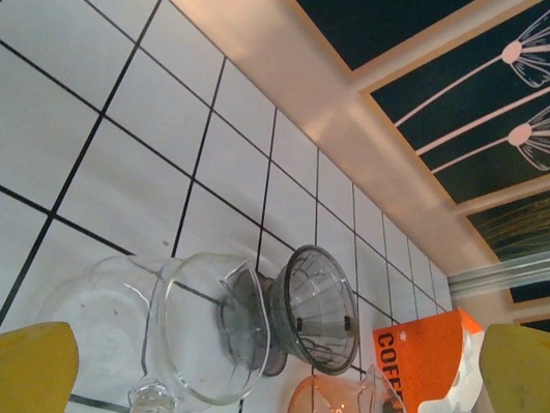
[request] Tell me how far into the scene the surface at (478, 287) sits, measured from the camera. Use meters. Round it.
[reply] It's roughly 0.91 m from the lens.
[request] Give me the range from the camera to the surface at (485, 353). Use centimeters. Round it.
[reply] About 9 cm from the camera.
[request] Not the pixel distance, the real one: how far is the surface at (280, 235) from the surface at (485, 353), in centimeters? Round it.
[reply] Best guess: 38 cm.
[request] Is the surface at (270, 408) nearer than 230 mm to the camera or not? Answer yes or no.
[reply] No.
